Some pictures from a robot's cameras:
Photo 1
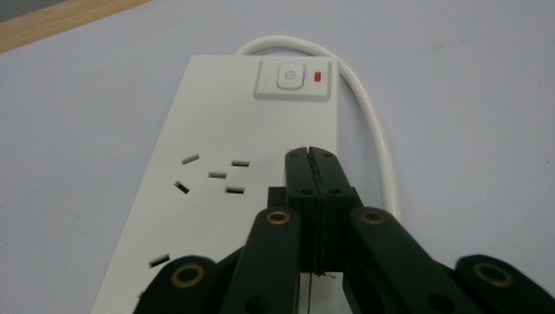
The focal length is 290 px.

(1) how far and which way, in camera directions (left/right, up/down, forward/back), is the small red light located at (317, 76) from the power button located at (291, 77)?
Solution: Right by 1.3 cm, up by 0.1 cm, back by 0.0 cm.
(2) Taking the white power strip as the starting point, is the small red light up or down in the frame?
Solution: Up.
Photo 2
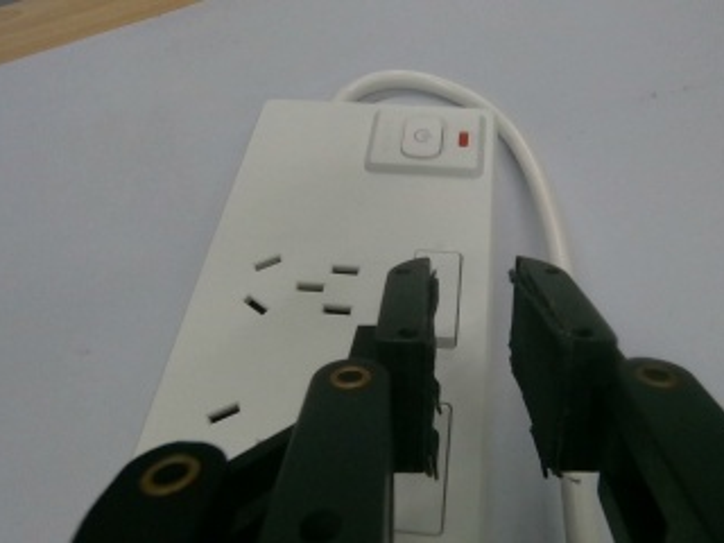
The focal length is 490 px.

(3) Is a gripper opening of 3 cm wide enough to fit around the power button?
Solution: Yep.
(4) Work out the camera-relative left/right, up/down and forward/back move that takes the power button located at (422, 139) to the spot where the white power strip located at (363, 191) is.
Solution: Left by 1.9 cm, down by 1.9 cm, back by 0.7 cm.
